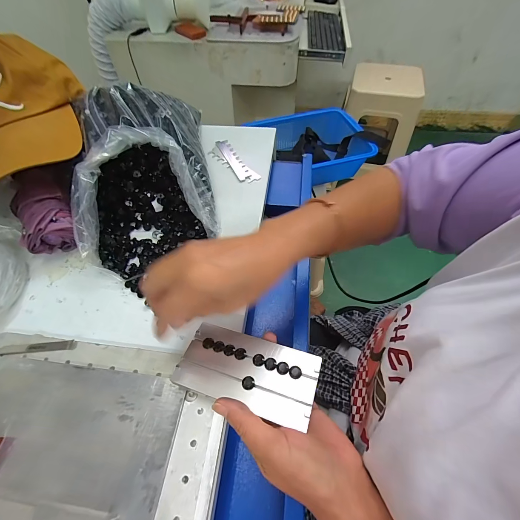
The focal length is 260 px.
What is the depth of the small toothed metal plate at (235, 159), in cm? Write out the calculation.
Edges: (216, 141), (255, 181)
Actual size ≈ 9.9 cm
Apparent size = √((255 - 216)² + (181 - 141)²) = 56 px
Distance = focal length · actual size / apparent size = 260 · 9.9 / 56 = 46.0 cm
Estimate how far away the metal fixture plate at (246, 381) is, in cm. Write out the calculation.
Edges: (181, 357), (314, 398)
Actual size ≈ 12.4 cm
Apparent size = √((314 - 181)² + (398 - 357)²) = 139 px
Distance = focal length · actual size / apparent size = 260 · 12.4 / 139 = 23.2 cm
